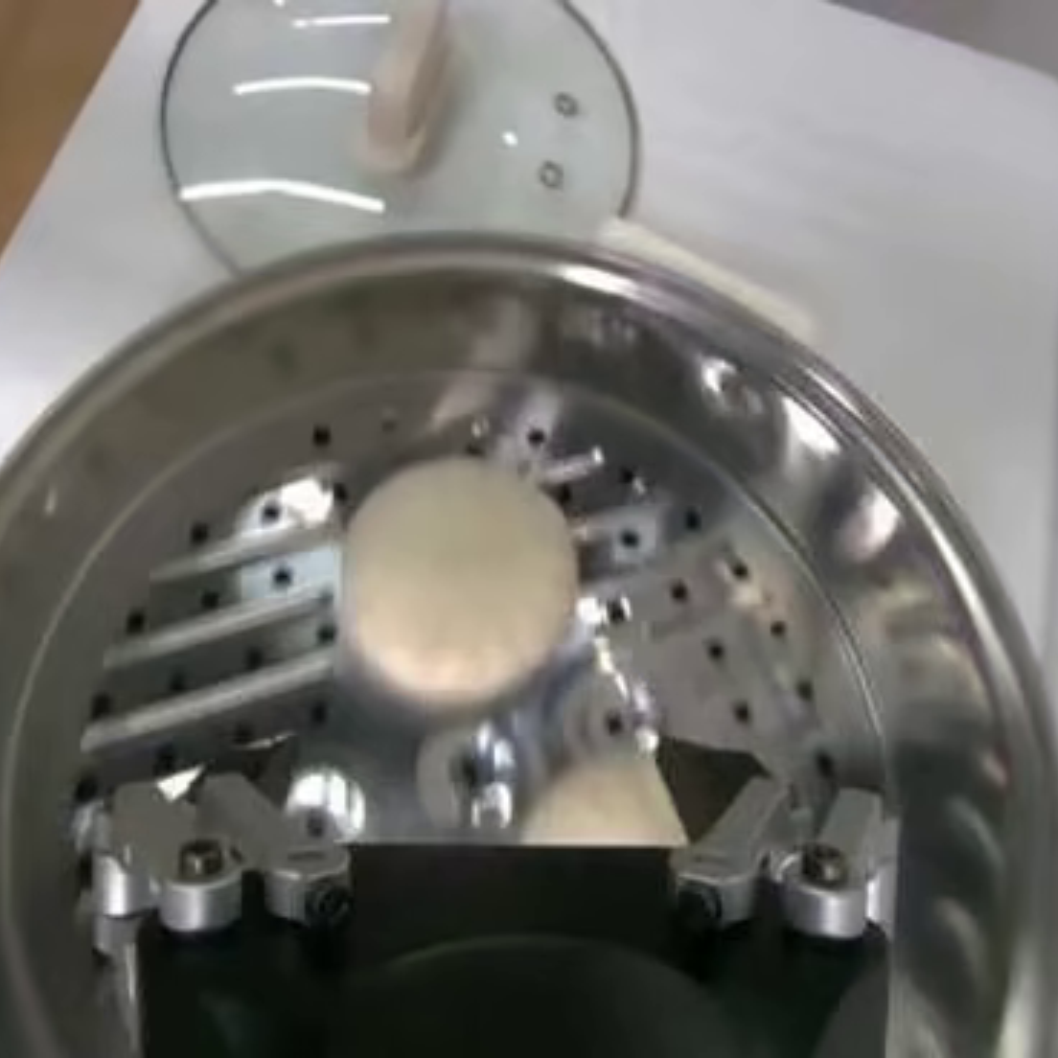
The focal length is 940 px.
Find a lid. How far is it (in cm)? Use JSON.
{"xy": [372, 119], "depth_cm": 51.5}
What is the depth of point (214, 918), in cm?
14.4
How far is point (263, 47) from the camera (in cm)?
56.8
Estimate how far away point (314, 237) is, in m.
0.524
